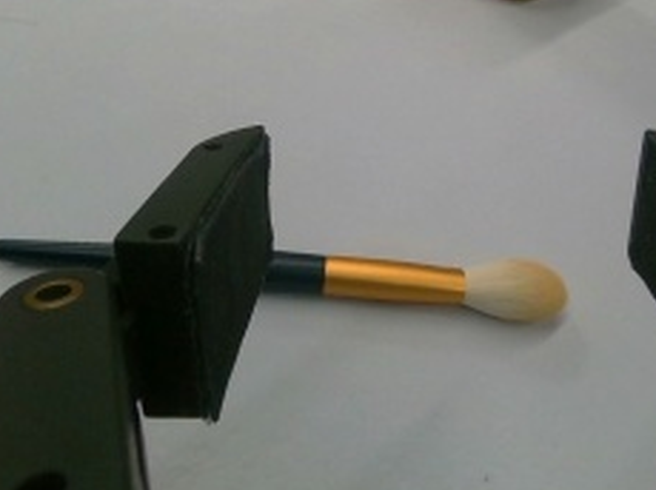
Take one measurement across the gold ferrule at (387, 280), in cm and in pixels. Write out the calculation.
Real size ≈ 4.4 cm
Edge pixels: (327, 275), (464, 287)
Apparent size = √((464 − 327)² + (287 − 275)²) = 138 px
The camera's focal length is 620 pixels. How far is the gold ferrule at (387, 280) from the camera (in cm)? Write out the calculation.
Distance from the camera = focal length × real size ÷ apparent size = 620 × 4.4 ÷ 138 = 19.8 cm
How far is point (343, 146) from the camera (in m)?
0.254
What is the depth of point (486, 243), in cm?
22.9
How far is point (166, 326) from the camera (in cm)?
7.2
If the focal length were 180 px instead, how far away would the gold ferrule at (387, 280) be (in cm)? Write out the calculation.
Distance from the camera = focal length × real size ÷ apparent size = 180 × 4.4 ÷ 138 = 5.7 cm
